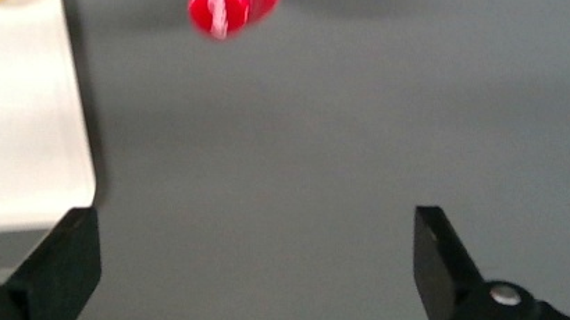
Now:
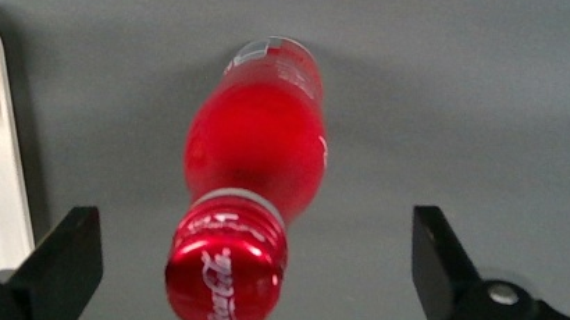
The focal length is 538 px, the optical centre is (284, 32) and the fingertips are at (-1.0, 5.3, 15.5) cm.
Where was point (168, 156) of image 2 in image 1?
[176, 19]
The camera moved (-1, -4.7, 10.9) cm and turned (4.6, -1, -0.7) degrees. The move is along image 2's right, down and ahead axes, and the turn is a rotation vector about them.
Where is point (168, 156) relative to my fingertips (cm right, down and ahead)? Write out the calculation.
Match in image 1: (176, 19)
Lens distortion: small
Corrected for the turn = (176, 19) rotated by (-4.6, 1, 0.7) degrees = (186, 61)
Parallax in y = 61 − 156 = -95 px
Pixels from centre = 61 − 32 = 29 px
Depth = (focal length × move down − pixels from centre × move ahead) ÷ parallax = (538 × (-4.7) − 29 × 10.9) ÷ (-95) = (-2528.6 − 316.1) ÷ (-95) = -2844.7 ÷ (-95) = 29.9 cm
Right of the camera = (x − centre x) × depth ÷ focal length = (168 − 284) × 29.9 ÷ 538 = -6.4 cm
Down from the camera = (y − centre y) × depth ÷ focal length = (156 − 32) × 29.9 ÷ 538 = 6.9 cm
From the fingertips = (right, down, depth) − fingertips = (-6.4, 6.9, 29.9) − (-1.0, 5.3, 15.5) = (-5.4, 1.6, 14.4) cm
Would the fingertips close on that exact spot? no
